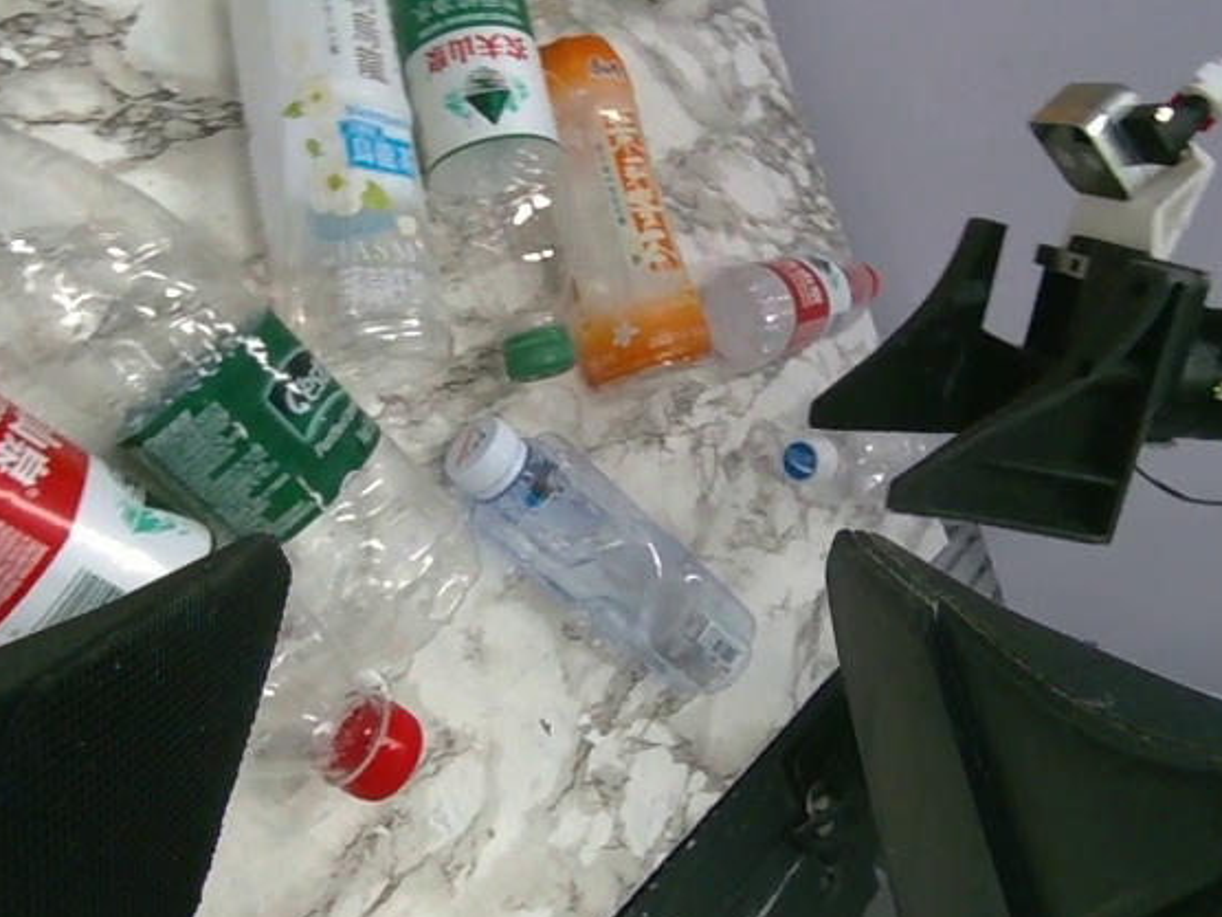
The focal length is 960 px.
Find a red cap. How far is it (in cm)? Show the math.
Pixel: (374, 761)
Endpoints: (347, 792), (403, 708)
Size in pixels = √((403 - 347)² + (792 - 708)²) = 101 px
Actual size ≈ 3.1 cm
Depth = focal length × actual size / size in pixels = 960 × 3.1 / 101 = 29.5 cm
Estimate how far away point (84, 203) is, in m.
0.267
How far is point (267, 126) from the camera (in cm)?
34.5
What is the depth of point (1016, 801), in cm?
8.7
